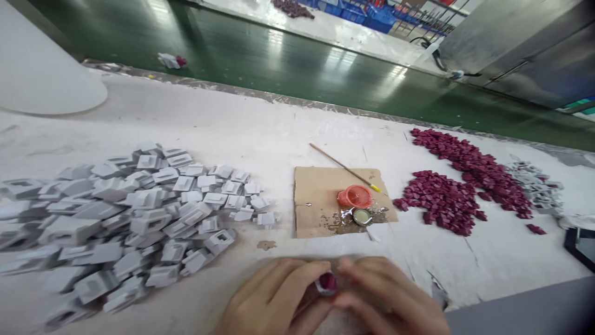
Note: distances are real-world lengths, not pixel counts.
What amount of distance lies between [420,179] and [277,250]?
277mm

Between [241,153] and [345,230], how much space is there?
0.198 meters

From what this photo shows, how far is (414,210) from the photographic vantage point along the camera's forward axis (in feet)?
0.783

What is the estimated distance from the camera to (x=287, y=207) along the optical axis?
0.189 m

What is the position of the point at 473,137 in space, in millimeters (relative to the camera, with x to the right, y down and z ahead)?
(468, -109, 400)

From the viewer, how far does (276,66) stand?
2.961m

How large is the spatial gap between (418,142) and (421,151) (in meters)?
0.028

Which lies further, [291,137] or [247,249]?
[291,137]

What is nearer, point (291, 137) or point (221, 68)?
point (291, 137)

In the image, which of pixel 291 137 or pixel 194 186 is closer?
pixel 194 186

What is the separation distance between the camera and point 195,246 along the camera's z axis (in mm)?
145

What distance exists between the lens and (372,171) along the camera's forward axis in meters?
0.245

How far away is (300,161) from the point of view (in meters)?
0.228

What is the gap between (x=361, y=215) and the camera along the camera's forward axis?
20.1cm

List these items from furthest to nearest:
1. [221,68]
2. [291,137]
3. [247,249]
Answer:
[221,68], [291,137], [247,249]

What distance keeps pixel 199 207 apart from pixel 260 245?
0.283 ft

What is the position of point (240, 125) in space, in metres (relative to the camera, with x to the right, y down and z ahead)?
(-0.104, -0.087, 0.230)

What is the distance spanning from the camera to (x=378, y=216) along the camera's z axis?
0.208m

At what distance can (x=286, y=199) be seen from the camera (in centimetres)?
19.4

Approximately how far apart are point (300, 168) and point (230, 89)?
23.0 centimetres

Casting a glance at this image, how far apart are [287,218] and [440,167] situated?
0.354 m

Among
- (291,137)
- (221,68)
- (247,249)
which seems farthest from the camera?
(221,68)

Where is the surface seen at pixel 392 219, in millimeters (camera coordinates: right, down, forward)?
(127, 101, 211)
